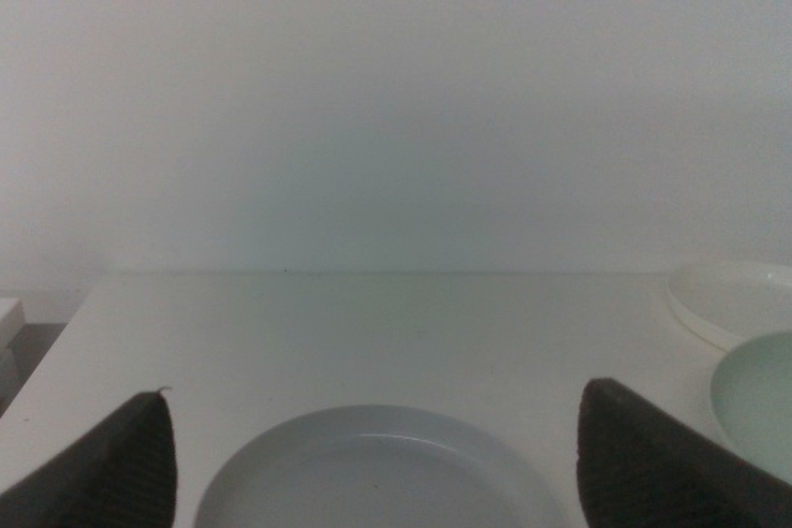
What's the image-vertical offset of the grey bowl seen at (377, 470) from the gripper's line in the wrist camera?
1: 18.3cm up 2: 18.3cm down
2: 18.3cm down
i need the depth for the grey bowl seen at (377, 470)
1: 38.6cm 2: 79.9cm 3: 9.0cm 4: 18.7cm
1: 38.6cm
